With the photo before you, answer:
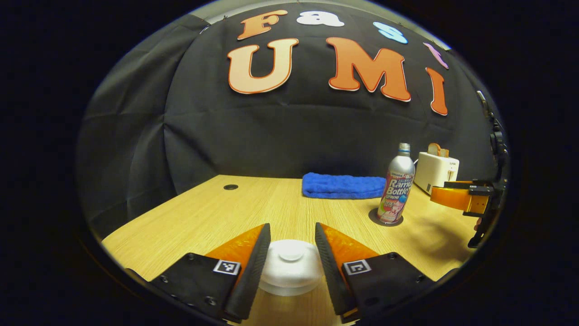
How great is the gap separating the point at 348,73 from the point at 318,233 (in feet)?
1.869

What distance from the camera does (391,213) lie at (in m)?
0.249

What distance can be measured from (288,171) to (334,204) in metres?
0.273

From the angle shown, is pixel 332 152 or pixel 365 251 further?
pixel 332 152

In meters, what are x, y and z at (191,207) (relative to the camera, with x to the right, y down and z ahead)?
(-0.272, 0.129, 0.319)

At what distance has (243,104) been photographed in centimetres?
50.9

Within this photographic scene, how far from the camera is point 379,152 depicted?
1.613ft

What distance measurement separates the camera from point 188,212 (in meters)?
0.287

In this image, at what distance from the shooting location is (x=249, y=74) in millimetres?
461

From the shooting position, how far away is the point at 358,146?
0.506 metres

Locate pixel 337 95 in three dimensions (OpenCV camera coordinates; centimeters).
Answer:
(17.3, -28.9, 45.0)

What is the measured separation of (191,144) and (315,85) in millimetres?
596

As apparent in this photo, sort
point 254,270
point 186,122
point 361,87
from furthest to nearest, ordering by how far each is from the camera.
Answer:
point 186,122 > point 361,87 > point 254,270

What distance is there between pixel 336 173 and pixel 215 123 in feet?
1.833

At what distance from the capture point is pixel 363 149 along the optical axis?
505 millimetres

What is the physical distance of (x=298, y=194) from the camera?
461 mm

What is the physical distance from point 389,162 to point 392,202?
1.089ft

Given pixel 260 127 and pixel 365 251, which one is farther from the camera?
pixel 260 127

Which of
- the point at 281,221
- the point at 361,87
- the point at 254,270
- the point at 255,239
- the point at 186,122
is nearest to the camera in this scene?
the point at 254,270

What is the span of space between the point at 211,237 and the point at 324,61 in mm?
695

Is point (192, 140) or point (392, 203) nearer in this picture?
point (392, 203)

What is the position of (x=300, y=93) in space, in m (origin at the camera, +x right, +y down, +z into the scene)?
(0.039, -0.301, 0.473)

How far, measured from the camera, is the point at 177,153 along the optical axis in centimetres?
53.5
